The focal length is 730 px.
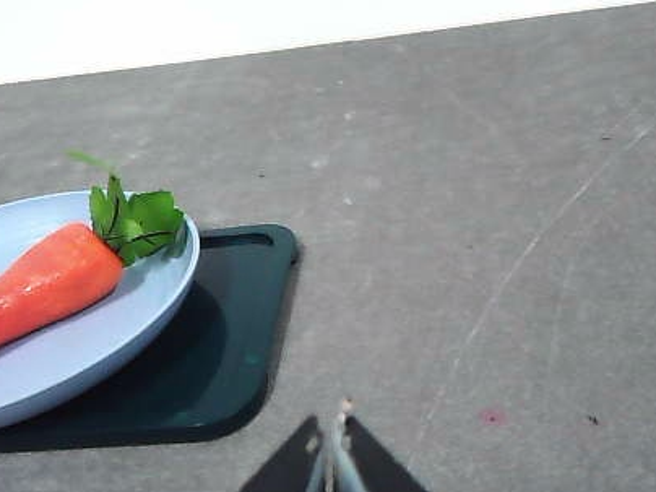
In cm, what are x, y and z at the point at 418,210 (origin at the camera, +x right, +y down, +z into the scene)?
(5.2, -2.1, 42.5)

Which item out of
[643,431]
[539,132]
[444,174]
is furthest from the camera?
[539,132]

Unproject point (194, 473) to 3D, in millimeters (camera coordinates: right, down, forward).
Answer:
(-52, 88, 279)

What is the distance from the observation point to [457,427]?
0.910ft

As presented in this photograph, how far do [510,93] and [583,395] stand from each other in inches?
12.67

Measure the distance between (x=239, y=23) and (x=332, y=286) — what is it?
17.07 inches

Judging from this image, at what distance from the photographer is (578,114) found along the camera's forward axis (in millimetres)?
503

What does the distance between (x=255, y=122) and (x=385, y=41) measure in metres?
0.196

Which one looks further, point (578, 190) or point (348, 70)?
point (348, 70)

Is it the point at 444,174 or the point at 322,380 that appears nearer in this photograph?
the point at 322,380

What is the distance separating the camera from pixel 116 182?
36.6cm

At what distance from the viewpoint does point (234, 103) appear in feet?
2.051

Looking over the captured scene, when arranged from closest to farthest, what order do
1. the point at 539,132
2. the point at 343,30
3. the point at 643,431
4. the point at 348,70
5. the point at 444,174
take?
the point at 643,431 < the point at 444,174 < the point at 539,132 < the point at 348,70 < the point at 343,30

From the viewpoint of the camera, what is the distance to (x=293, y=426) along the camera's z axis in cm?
29.2

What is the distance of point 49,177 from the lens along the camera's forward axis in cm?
54.7

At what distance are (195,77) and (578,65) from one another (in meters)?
0.342

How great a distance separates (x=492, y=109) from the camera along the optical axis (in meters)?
0.534

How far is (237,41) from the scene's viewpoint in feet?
2.406

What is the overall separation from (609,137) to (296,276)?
0.227 meters

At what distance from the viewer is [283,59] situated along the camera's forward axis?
0.708 meters

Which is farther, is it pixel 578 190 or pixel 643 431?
pixel 578 190

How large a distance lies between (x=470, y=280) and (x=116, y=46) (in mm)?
522

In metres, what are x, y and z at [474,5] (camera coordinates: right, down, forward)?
(0.137, -0.224, 0.703)
